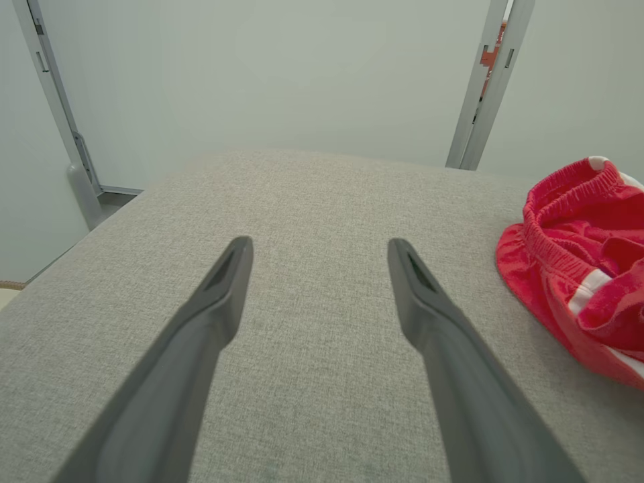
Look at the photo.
Work out whether the surface at x=496, y=298 or the surface at x=555, y=293 is the more distant one.
The surface at x=496, y=298.
How far is the surface at x=406, y=452 from me, looking through this camera (meters)?
0.175 m.
how far the surface at x=164, y=21 from the surface at x=503, y=88
Report lengths in meters.
0.727 m.
